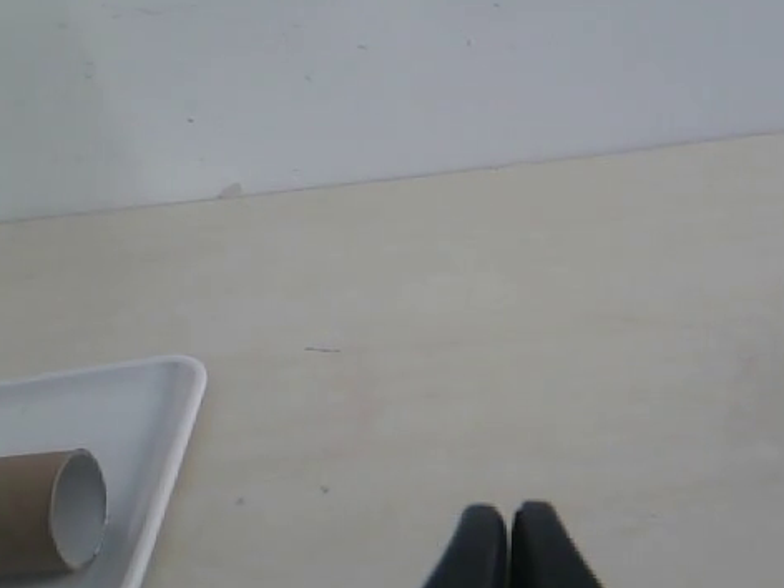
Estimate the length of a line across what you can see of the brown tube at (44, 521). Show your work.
Physical size ≈ 4.9 cm
Edge pixels: (40, 454), (48, 571)
Size in pixels = √((48 - 40)² + (571 - 454)²) = 117 px
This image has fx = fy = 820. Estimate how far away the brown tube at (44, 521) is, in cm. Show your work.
Depth = focal length · physical size / size in pixels = 820 · 4.9 / 117 = 34.3 cm
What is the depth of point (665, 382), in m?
0.418
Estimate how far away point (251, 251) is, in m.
0.593
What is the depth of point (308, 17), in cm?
59.8
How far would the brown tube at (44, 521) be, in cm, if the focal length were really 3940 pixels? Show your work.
Depth = focal length · physical size / size in pixels = 3940 · 4.9 / 117 = 165.0 cm
